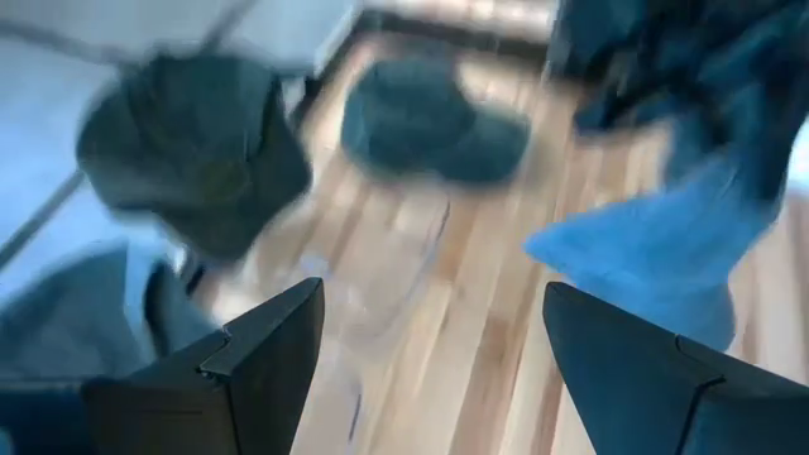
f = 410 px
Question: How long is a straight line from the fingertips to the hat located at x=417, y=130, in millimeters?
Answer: 401mm

